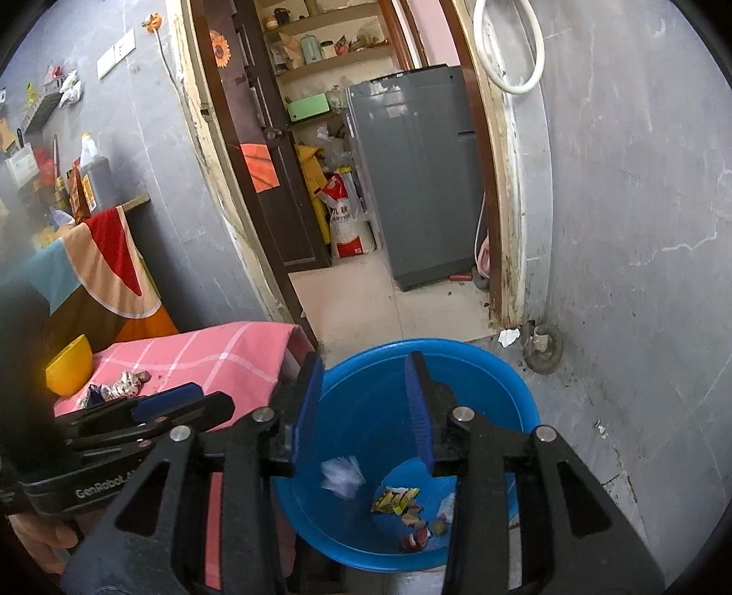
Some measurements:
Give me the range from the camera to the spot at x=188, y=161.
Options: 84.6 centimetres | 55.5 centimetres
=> 55.5 centimetres
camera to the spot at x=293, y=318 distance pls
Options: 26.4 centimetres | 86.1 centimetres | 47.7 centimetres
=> 86.1 centimetres
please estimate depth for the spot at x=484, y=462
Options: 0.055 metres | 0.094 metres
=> 0.055 metres
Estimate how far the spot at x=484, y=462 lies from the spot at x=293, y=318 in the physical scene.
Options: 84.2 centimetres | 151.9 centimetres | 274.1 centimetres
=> 84.2 centimetres
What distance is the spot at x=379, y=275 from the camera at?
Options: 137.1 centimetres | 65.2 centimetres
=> 137.1 centimetres
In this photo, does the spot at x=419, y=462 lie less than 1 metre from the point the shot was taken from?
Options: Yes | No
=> Yes
